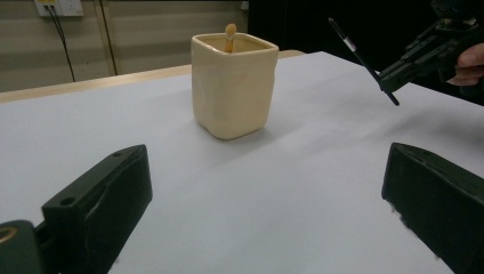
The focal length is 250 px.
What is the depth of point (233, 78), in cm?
25.6
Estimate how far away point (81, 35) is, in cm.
121.9
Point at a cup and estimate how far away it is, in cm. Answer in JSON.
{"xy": [232, 77], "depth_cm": 25.5}
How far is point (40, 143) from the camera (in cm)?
27.6
